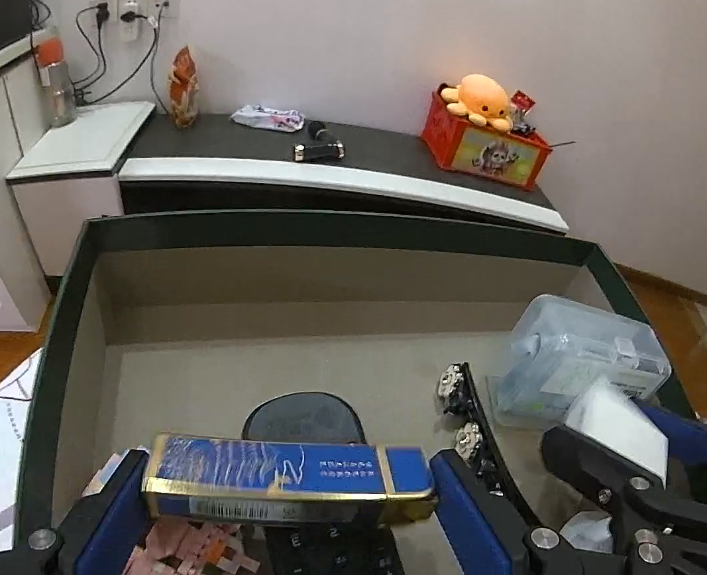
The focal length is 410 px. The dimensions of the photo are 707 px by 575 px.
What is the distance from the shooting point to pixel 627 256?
172.4 cm

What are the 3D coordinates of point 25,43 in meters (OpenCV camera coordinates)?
(-0.771, -0.673, 0.642)

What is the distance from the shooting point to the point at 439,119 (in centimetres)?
108.8

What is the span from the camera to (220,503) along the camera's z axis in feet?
0.287

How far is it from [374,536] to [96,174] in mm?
932

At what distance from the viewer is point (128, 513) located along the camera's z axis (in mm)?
73

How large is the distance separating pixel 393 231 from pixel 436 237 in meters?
0.023

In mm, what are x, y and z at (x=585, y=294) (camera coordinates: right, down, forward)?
(151, -1, 235)

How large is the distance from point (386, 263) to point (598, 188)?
164.4cm

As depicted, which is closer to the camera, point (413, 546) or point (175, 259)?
point (413, 546)

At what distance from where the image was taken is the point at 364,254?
7.67 inches

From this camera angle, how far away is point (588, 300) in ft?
0.761

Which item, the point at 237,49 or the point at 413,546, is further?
the point at 237,49

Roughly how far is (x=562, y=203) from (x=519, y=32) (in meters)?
0.721

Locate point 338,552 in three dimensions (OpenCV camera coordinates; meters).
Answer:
(-0.002, 0.086, 0.114)

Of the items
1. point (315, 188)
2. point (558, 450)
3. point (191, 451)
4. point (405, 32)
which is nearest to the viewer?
point (191, 451)

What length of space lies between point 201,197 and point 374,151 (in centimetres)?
47.3

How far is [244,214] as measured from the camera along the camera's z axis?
16.6 cm

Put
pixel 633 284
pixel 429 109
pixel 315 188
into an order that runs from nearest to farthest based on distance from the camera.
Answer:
1. pixel 315 188
2. pixel 429 109
3. pixel 633 284

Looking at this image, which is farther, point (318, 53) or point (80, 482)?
point (318, 53)

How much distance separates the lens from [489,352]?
0.216 metres

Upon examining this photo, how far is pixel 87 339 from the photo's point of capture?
0.136 meters

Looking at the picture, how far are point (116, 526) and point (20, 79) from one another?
1.131 m
